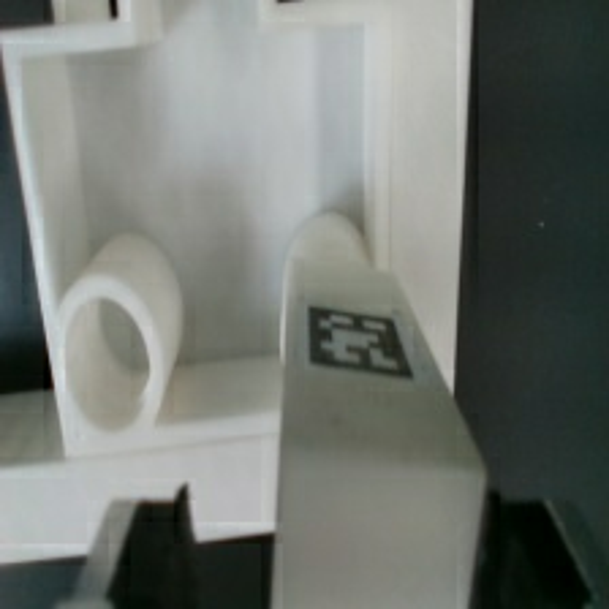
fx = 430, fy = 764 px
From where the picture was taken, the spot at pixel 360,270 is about 13 centimeters away.
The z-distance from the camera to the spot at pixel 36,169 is 12 centimeters.
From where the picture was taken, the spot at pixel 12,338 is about 16 centimeters away.
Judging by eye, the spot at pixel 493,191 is 15 centimeters from the camera.
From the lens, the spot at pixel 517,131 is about 15 centimeters away.
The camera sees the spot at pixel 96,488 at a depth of 14 centimeters.
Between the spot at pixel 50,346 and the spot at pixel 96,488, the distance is 3 centimeters.
